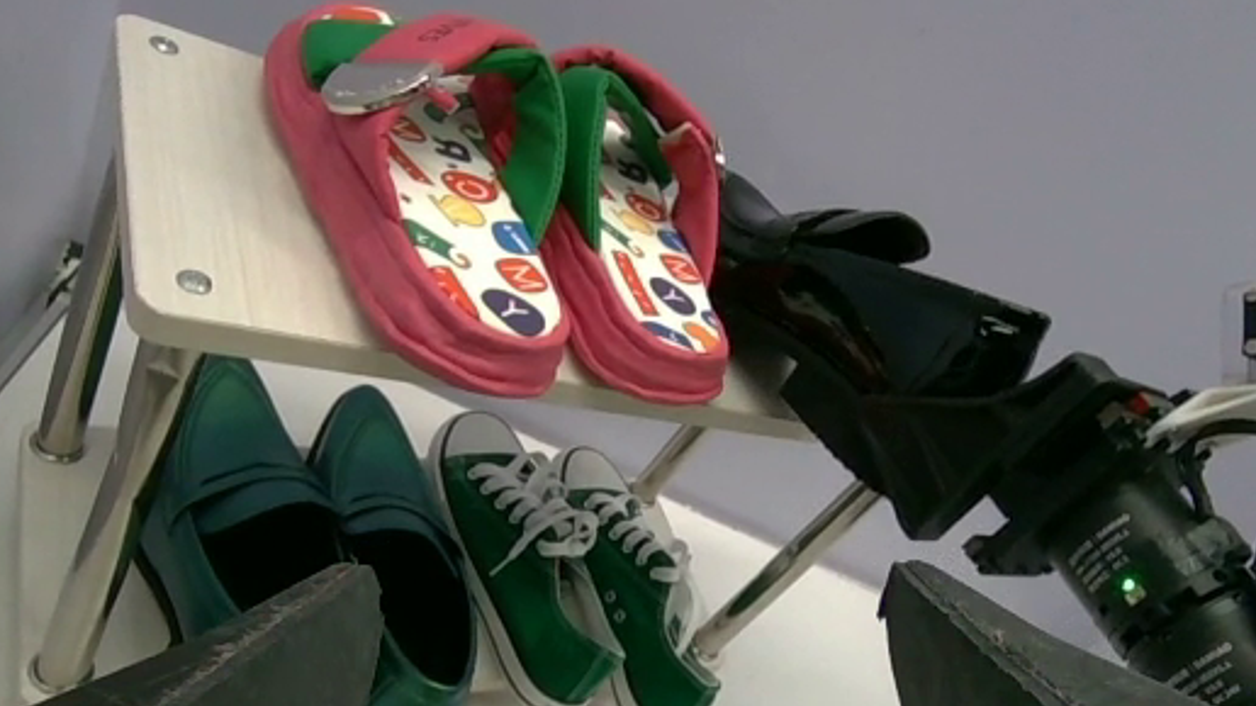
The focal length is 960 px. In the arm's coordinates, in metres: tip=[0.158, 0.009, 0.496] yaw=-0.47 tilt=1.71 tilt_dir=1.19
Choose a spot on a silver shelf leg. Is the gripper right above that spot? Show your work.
Silver shelf leg: at (161, 371)
Where the gripper would land: below the image
Error right in the image ≈ -0.109 m
Error up in the image ≈ 0.197 m
Image right, in the arm's axes = (cos(yaw), sin(yaw)) = (cos(-0.47), sin(-0.47)) = (0.892, -0.453)
Image up, in the arm's axes = (-sin(yaw), cos(yaw)) = (0.453, 0.892)
Move = error right · image right + error up · image up = -0.109 · (0.892, -0.453) + 0.197 · (0.453, 0.892) = (-0.008, 0.225) m
Goal = tip + move = (0.158, 0.009) + (-0.008, 0.225) = (0.150, 0.234) m
Length of the move = √((-0.008)² + 0.225²) = 0.225 m
Lined up (within 0.02 m)? 0.225 ≥ 0.02, so no
